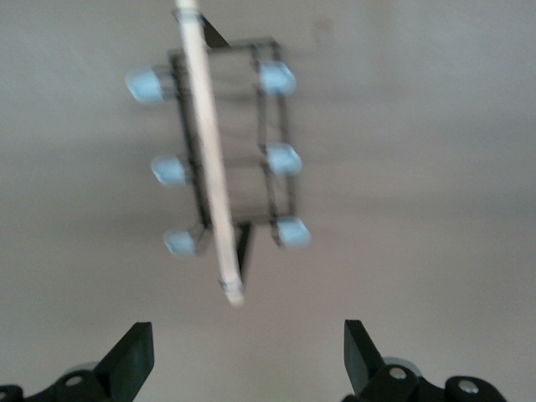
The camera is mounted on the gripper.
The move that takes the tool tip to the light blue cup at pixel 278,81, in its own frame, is 17 millimeters to the right, 155 millimeters up and 122 millimeters forward.
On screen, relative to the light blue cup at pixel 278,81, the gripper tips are lower.
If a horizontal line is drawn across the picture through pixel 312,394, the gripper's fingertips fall above it.
